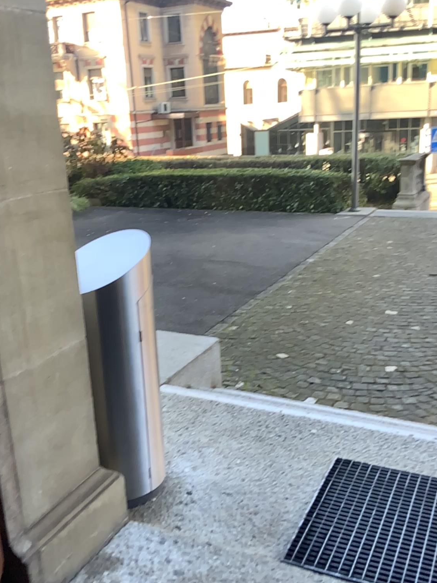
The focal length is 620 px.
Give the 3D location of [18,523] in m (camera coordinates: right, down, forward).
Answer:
(-0.61, 0.71, 1.91)

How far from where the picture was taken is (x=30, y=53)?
5.95ft

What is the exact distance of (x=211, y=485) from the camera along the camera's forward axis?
8.55ft

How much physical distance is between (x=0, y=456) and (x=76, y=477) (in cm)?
45

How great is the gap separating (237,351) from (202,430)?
6.50 ft

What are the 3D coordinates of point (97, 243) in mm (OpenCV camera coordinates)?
(-497, -198, 2548)

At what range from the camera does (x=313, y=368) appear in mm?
4742

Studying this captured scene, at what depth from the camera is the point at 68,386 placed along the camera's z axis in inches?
84.0

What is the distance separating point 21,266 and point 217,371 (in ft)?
9.44

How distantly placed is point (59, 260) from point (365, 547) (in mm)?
1435

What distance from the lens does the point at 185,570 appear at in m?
2.11

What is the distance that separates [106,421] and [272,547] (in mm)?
758

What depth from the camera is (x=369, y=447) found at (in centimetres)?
284

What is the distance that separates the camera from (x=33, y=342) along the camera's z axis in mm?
1926

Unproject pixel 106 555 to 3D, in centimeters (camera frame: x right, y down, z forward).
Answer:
(-39, 93, 219)

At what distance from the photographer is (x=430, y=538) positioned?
7.17ft

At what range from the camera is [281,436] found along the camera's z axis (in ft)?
9.74
